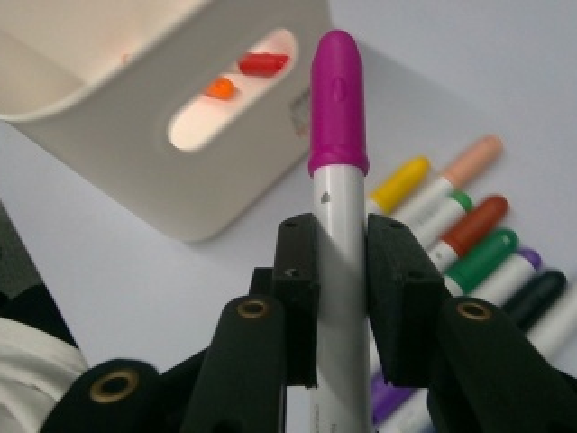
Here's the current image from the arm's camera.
- How much distance separates the camera from point column 47, row 186?
A: 35 centimetres
B: 57 centimetres
- A
- Point column 56, row 55 — depth?
A: 36 centimetres
B: 60 centimetres
- A
- Compare the depth of point column 511, row 114 and point column 64, row 46. Which is farther?
A: point column 64, row 46
B: point column 511, row 114
- A
- Which is closer to where the photo was taken from, point column 567, row 148 or point column 381, row 257?
A: point column 381, row 257
B: point column 567, row 148
- A
- Quick one: depth of point column 433, row 166?
A: 144 centimetres
B: 26 centimetres
C: 82 centimetres
D: 46 centimetres
- B
